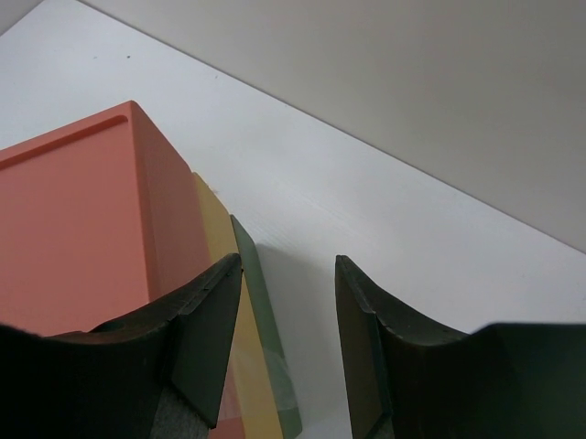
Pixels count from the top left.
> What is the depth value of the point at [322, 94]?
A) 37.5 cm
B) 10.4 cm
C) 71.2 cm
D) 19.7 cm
A) 37.5 cm
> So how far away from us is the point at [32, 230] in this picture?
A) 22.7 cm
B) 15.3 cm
B) 15.3 cm
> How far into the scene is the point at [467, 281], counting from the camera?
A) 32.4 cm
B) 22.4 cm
A) 32.4 cm
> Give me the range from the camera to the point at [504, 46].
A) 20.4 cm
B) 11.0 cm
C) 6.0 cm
A) 20.4 cm
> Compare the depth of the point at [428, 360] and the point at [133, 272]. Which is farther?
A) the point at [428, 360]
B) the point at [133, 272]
B) the point at [133, 272]
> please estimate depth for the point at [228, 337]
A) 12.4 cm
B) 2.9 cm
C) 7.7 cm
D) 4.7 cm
A) 12.4 cm
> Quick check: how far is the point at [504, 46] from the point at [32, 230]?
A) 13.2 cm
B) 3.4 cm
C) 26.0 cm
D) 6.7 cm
C) 26.0 cm
